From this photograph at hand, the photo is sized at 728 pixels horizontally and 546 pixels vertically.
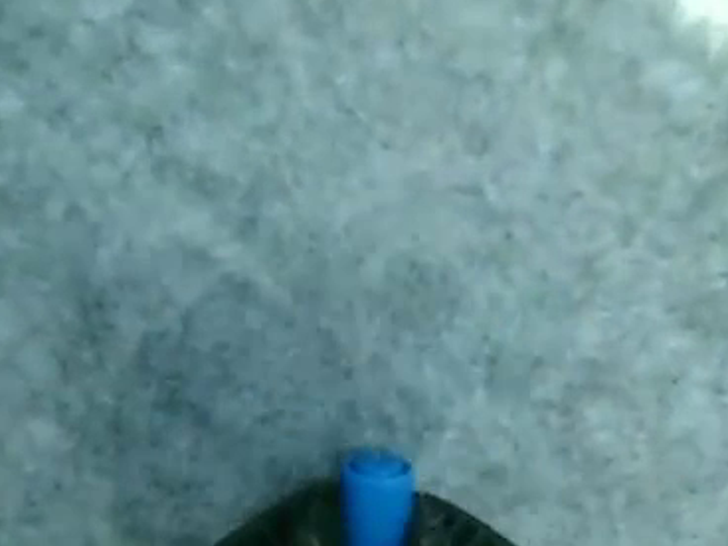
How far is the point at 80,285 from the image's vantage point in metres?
0.114

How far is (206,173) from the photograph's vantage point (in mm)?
109

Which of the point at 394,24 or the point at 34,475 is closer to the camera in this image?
the point at 394,24

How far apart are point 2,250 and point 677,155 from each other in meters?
0.082

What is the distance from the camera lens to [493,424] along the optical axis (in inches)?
4.56

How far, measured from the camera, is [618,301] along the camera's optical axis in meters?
0.110

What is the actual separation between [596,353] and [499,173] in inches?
1.05

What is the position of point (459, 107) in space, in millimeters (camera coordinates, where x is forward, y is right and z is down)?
(104, 11, -19)

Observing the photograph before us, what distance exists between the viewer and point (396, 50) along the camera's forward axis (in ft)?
0.337

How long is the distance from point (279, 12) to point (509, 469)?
64mm

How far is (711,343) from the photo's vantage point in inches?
4.35

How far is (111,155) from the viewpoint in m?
0.109

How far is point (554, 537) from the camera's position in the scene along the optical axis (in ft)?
0.395

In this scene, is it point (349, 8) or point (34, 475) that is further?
point (34, 475)

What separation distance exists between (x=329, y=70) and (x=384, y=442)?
0.048 metres

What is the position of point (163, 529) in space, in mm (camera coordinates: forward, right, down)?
(124, -28, 36)

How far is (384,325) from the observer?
113mm

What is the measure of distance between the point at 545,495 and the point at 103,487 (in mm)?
60

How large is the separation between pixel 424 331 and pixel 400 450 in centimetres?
1.7

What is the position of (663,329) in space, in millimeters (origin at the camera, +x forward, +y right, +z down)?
(110, 38, 7)
